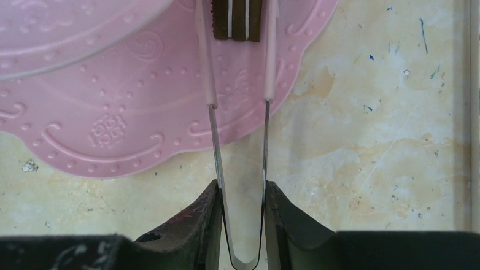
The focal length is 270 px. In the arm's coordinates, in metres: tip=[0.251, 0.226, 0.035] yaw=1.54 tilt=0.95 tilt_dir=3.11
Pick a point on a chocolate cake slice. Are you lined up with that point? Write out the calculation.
Chocolate cake slice: at (237, 13)
Where the gripper would land if lowered straight down: (246, 183)
Error right in the image ≈ -0.006 m
Error up in the image ≈ 0.106 m
Image right, in the arm's axes = (cos(yaw), sin(yaw)) = (cos(1.54), sin(1.54)) = (0.031, 1.000)
Image up, in the arm's axes = (-sin(yaw), cos(yaw)) = (-1.000, 0.031)
Move = error right × image right + error up × image up = -0.006 × (0.031, 1.000) + 0.106 × (-1.000, 0.031) = (-0.106, -0.003) m
New position = tip + move = (0.251, 0.226) + (-0.106, -0.003) = (0.145, 0.223) m
Distance to move = √((-0.106)² + (-0.003)²) = 0.106 m
Lined up (within 0.02 m)? 0.106 ≥ 0.02, so no
